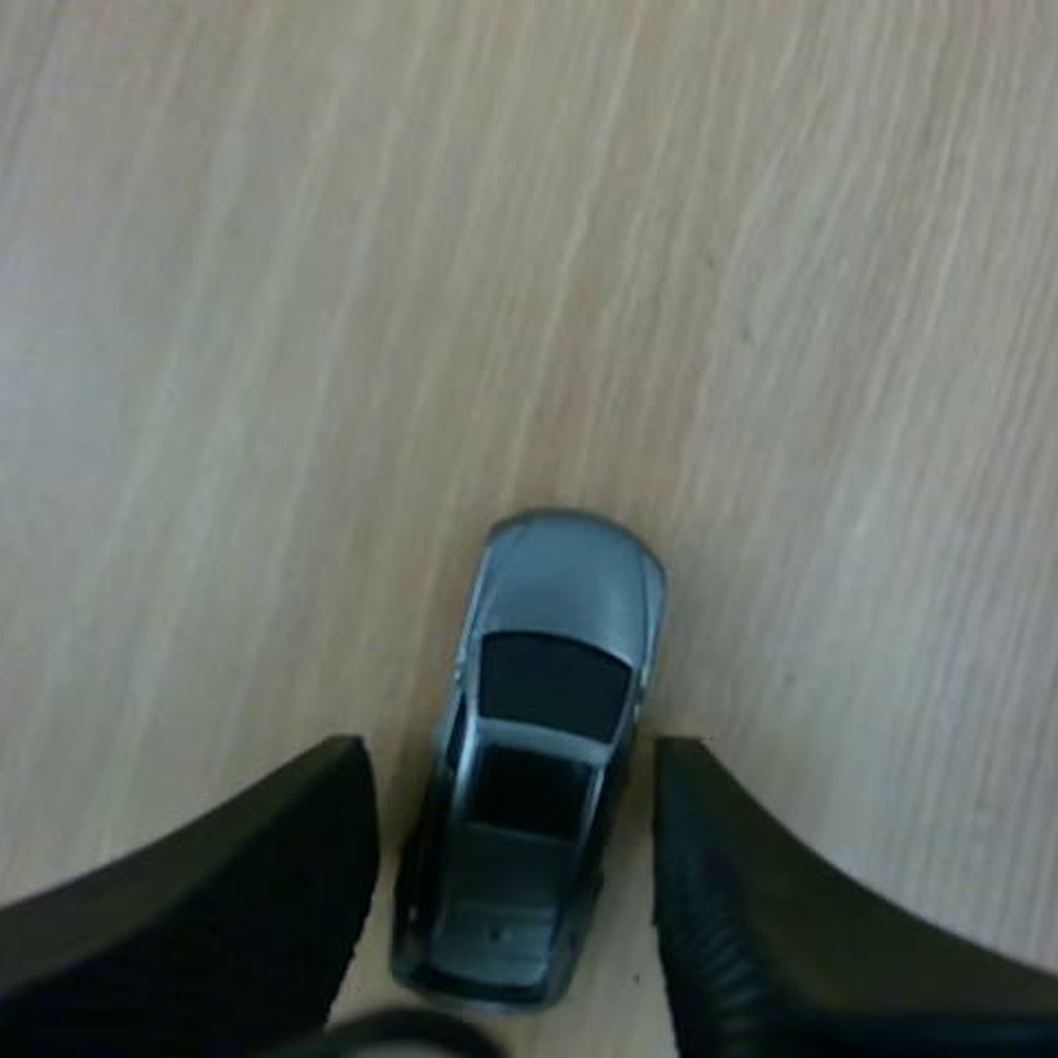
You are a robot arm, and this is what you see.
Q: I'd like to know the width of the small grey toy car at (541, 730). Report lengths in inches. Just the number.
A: 1.0
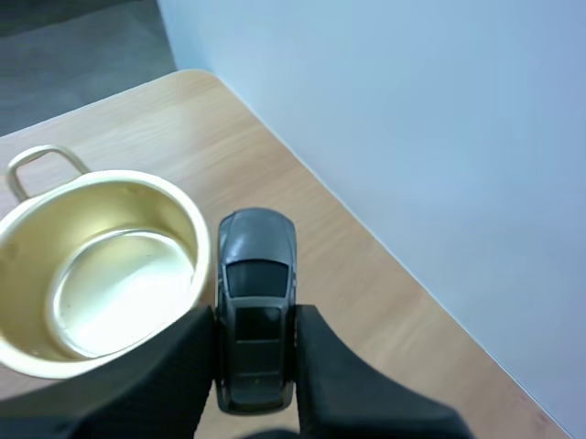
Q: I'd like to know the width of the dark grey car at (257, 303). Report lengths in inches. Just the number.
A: 0.9
